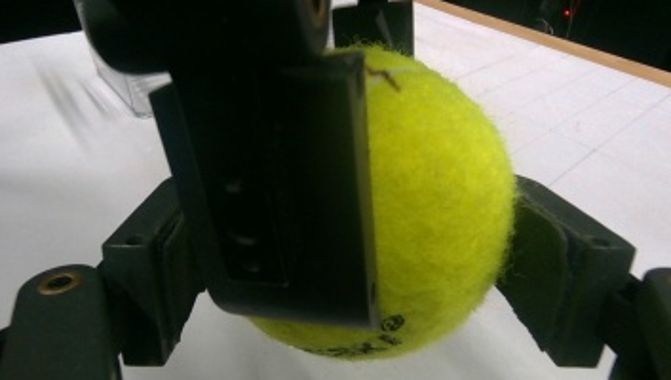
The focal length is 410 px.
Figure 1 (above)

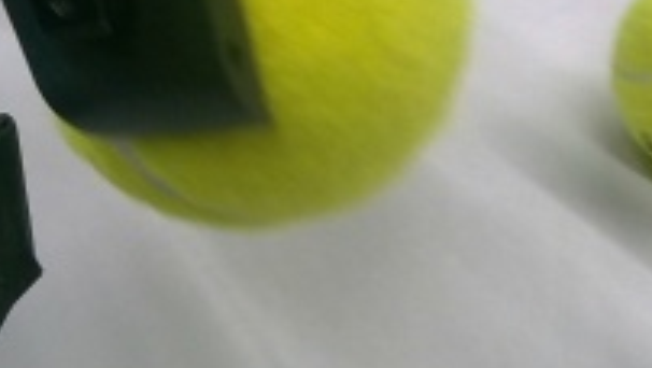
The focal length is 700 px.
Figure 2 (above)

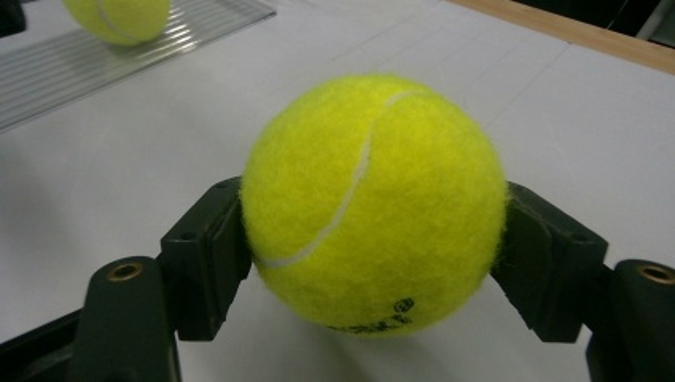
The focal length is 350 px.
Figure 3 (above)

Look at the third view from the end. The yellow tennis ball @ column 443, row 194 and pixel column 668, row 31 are 1754 mm apart.
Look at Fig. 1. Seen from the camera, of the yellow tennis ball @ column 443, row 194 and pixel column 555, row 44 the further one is pixel column 555, row 44.
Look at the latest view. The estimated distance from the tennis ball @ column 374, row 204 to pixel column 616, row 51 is 335 mm.
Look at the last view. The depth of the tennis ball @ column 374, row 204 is 55 mm.
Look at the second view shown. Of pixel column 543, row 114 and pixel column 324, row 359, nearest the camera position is pixel column 324, row 359.
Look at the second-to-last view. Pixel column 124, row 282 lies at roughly 179 mm from the camera.
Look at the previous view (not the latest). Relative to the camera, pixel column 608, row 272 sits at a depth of 180 mm.
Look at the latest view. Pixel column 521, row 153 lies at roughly 193 mm from the camera.
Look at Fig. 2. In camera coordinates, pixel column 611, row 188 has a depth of 201 mm.
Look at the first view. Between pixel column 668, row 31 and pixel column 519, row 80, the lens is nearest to pixel column 519, row 80.
